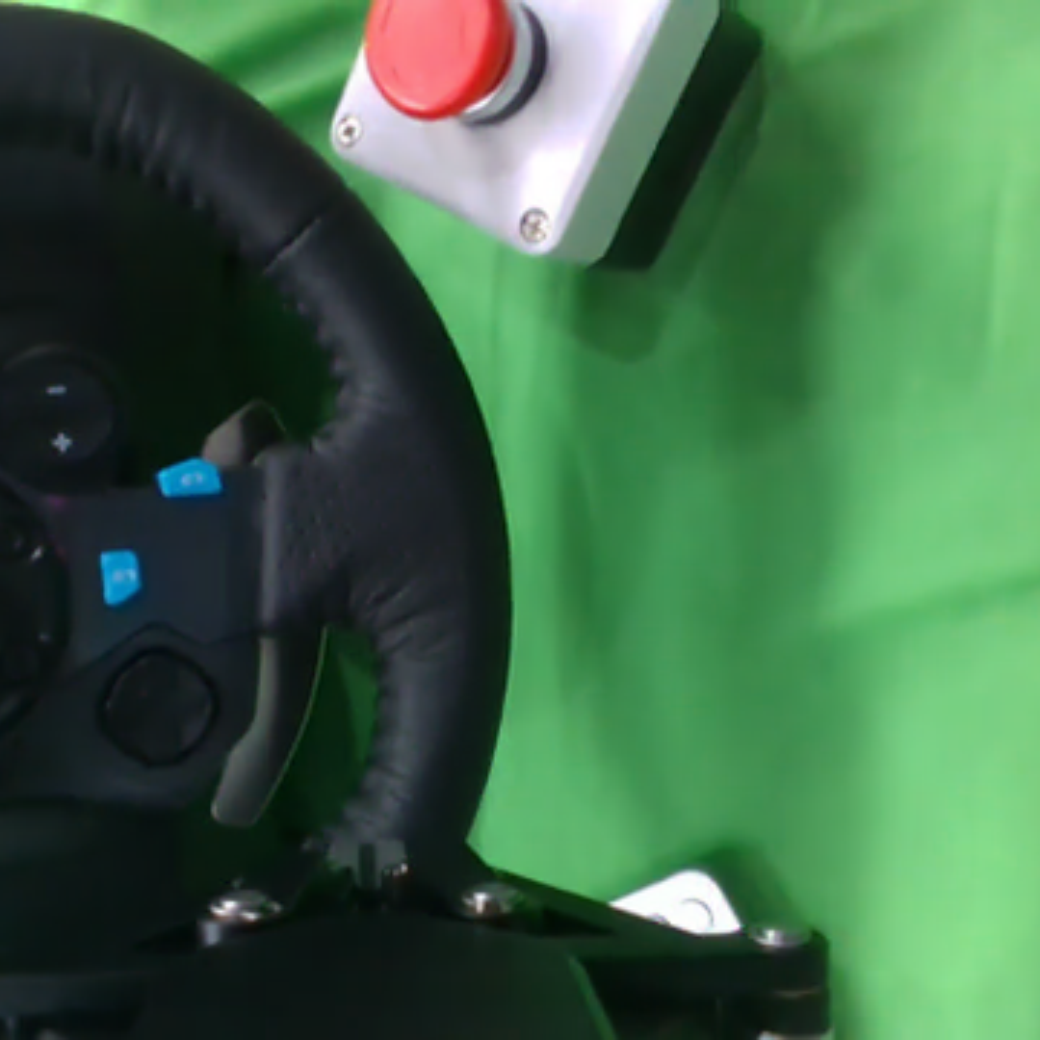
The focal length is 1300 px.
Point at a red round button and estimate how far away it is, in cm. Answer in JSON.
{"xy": [429, 73], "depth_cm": 27.9}
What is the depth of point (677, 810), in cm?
36.0
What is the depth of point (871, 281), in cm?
32.5
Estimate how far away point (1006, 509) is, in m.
0.313
